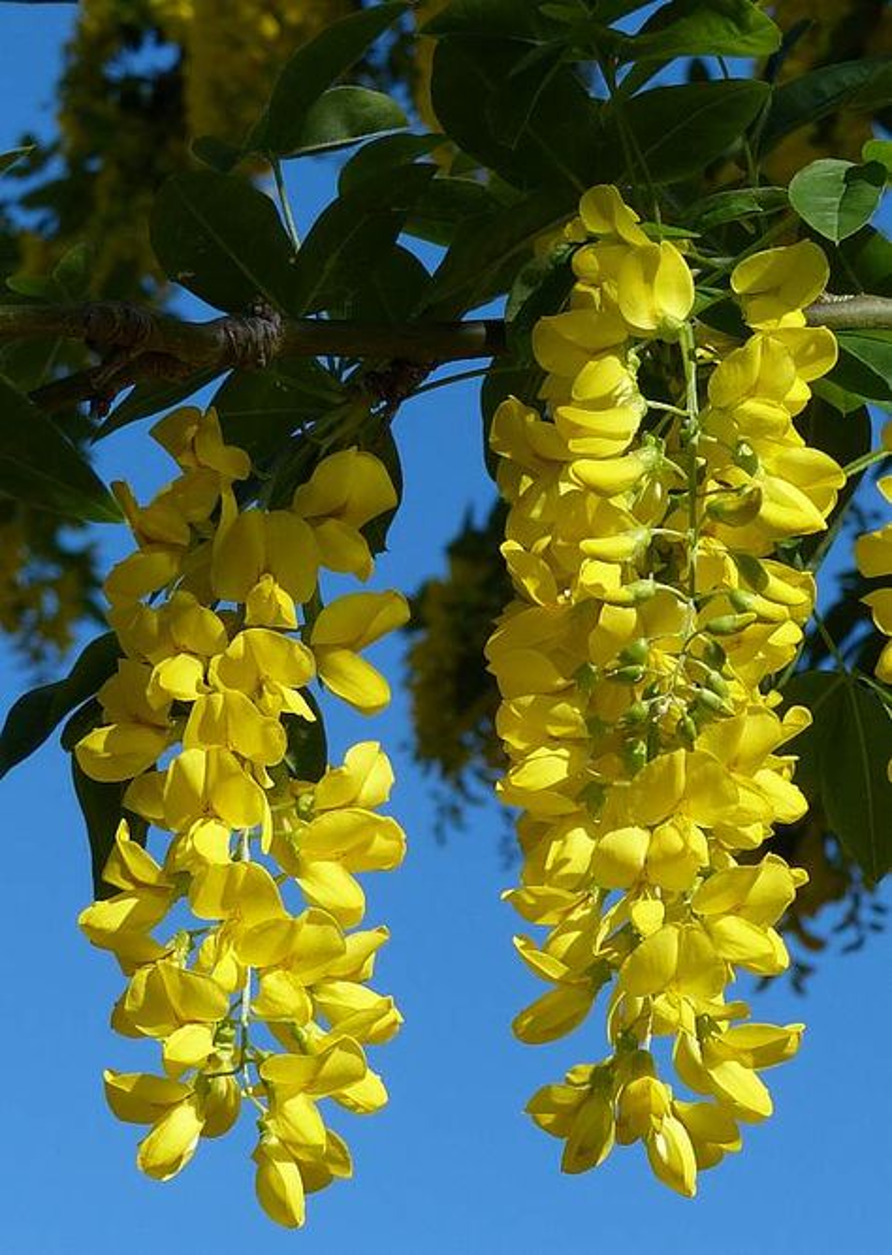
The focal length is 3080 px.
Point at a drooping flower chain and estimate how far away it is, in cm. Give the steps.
Pixel: (653, 676)
Endpoints: (653, 1165), (669, 247)
Size in pixels = √((669 - 653)² + (1165 - 247)²) = 918 px
Physical size ≈ 18.0 cm
Distance = focal length × physical size / size in pixels = 3080 × 18.0 / 918 = 60.4 cm
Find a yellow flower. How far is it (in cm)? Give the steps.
Pixel: (350, 640)
Endpoints: (347, 700), (364, 593)
Size in pixels = √((364 - 347)² + (700 - 593)²) = 108 px
Physical size ≈ 2.2 cm
Distance = focal length × physical size / size in pixels = 3080 × 2.2 / 108 = 62.7 cm
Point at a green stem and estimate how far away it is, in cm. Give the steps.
Pixel: (691, 444)
Endpoints: (689, 322), (693, 597)
Size in pixels = √((693 - 689)² + (597 - 322)²) = 275 px
Physical size ≈ 5.6 cm
Distance = focal length × physical size / size in pixels = 3080 × 5.6 / 275 = 62.7 cm
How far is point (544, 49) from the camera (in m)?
0.645
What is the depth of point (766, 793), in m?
0.596
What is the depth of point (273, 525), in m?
0.626
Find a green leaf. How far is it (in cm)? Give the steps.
Pixel: (680, 127)
Endpoints: (599, 157), (766, 96)
Size in pixels = √((766 - 599)² + (157 - 96)²) = 178 px
Physical size ≈ 3.9 cm
Distance = focal length × physical size / size in pixels = 3080 × 3.9 / 178 = 67.5 cm
